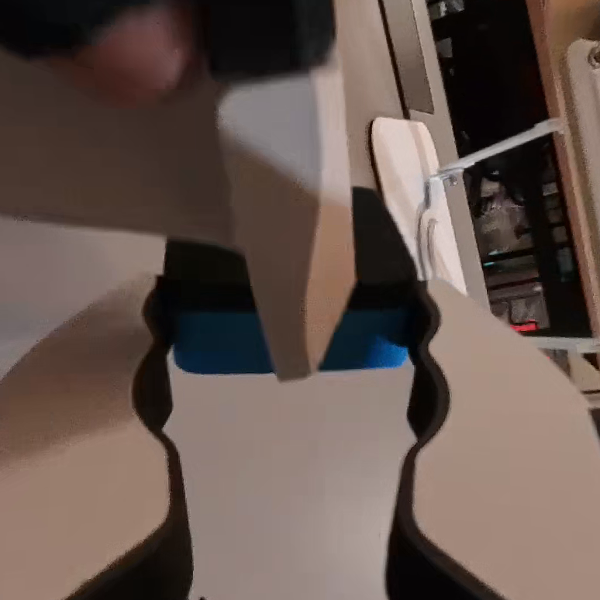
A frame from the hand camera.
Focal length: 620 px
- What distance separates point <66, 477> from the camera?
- Approximately 0.078 meters
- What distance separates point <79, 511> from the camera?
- Approximately 0.074 meters
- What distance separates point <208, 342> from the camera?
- Approximately 0.122 meters
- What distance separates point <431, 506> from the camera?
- Approximately 0.076 meters
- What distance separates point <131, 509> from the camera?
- Approximately 0.074 meters
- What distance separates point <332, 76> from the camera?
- Approximately 0.076 meters
